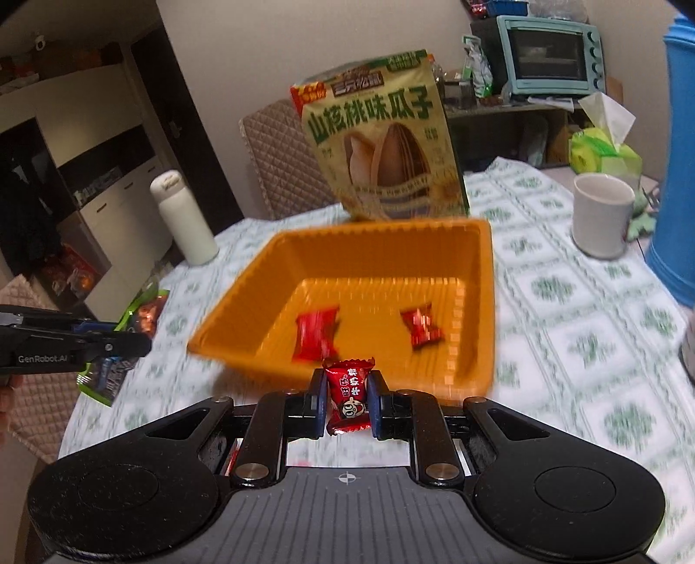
From the camera, how far is the red candy at <348, 393>?
0.13 m or so.

From the camera, how far is the surface at <222, 145>?
1.23 m or so.

From the camera, how far is the surface at <299, 169>?
1.11 m or so.

From the camera, how far is the surface at <105, 108>?
1.77 m or so.

From the camera, how far is the surface at <92, 264>?
1.78 m or so.

